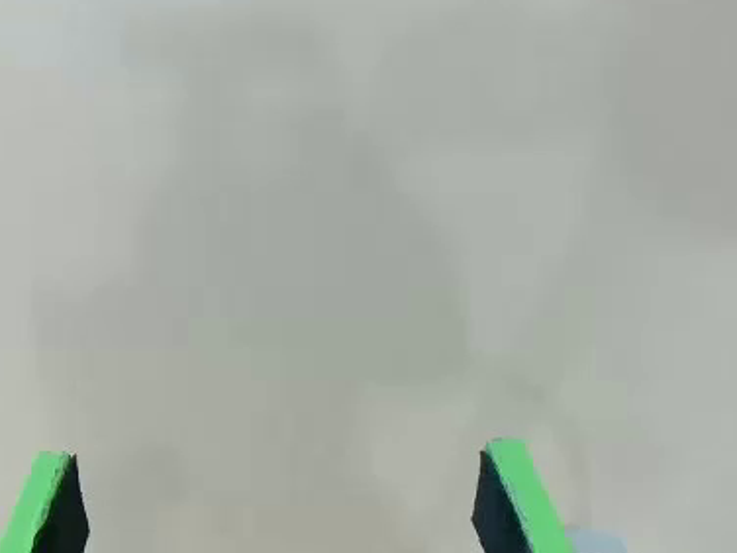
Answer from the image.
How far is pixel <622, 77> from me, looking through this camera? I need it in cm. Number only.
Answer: 26.7
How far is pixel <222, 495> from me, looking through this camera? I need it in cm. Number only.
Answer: 24.8
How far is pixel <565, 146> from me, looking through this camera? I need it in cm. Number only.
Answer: 26.4
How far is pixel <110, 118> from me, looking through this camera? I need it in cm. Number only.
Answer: 26.3
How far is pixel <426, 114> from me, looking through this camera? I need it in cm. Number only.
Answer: 26.4
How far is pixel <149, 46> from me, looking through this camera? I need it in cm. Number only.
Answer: 26.6
